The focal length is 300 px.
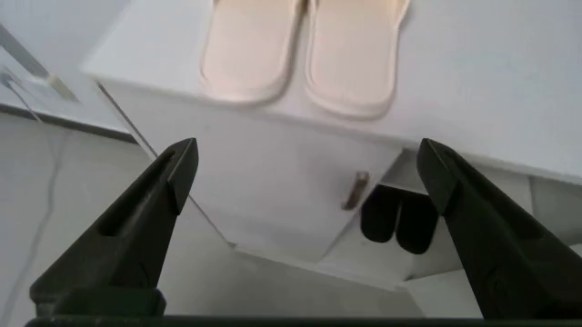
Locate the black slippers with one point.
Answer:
(399, 221)

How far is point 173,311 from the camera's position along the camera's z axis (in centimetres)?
81.2

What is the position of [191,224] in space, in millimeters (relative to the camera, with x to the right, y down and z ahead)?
(-307, 192, 927)

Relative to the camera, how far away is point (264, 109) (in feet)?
0.84

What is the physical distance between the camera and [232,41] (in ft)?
0.88

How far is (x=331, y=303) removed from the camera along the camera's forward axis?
32.75 inches

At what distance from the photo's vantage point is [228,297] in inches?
33.14

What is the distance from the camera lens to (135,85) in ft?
0.86

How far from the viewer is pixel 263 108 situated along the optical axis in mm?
258

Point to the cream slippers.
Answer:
[350, 59]

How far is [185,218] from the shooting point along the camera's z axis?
3.053ft
